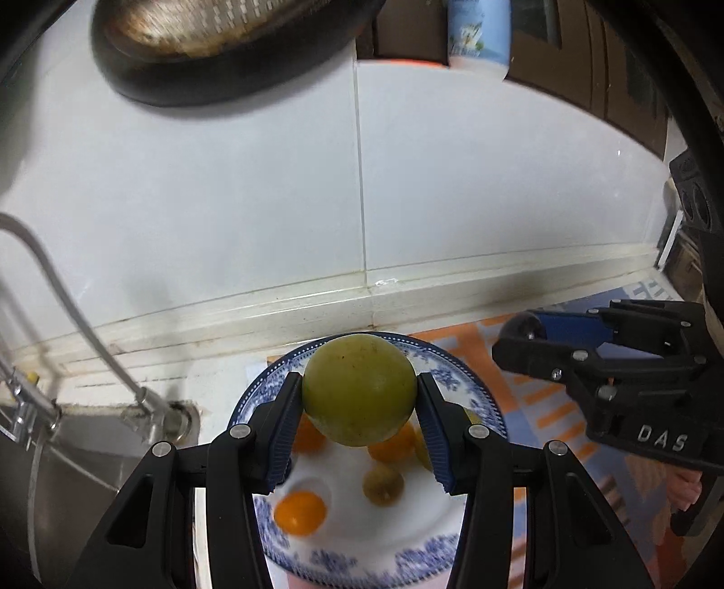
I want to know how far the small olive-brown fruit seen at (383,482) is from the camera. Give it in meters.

It's 0.150 metres away.

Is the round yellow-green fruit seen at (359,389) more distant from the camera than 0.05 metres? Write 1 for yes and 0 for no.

1

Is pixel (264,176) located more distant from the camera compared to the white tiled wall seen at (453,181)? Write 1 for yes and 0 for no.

0

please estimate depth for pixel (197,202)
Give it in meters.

Maybe 0.182 metres.

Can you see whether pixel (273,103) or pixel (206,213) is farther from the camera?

Pixel (206,213), by depth.

